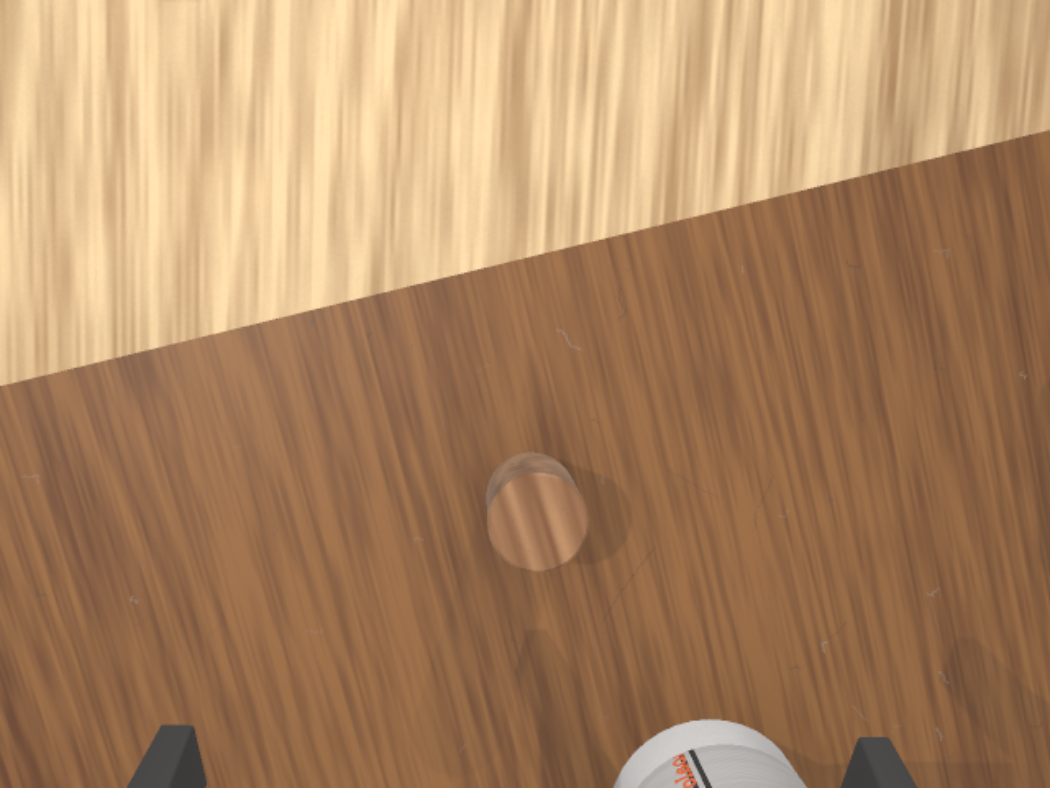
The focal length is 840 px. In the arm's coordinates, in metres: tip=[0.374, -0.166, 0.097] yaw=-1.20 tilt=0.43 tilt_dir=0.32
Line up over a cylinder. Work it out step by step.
Cylinder: pixel (535, 513)
Going straight down, the gripper lands at: (504, 540)
Gap right in the image: about 0.007 m
Gap up in the image: about 0.017 m
Image right, in the arm's axes = (cos(yaw), sin(yaw)) = (cos(-1.20), sin(-1.20)) = (0.362, -0.932)
Image up, in the arm's axes = (-sin(yaw), cos(yaw)) = (0.932, 0.362)
Move = gap right * image right + gap up * image up = 0.007 * (0.362, -0.932) + 0.017 * (0.932, 0.362) = (0.018, 0.000) m
Goal = tip + move = (0.374, -0.166) + (0.018, 0.000) = (0.392, -0.166) m
Distance to move = sqrt(0.018^2 + 0.000^2) = 0.018 m
Lined up before moving (within 0.02 m)? 0.018 < 0.02, so yes
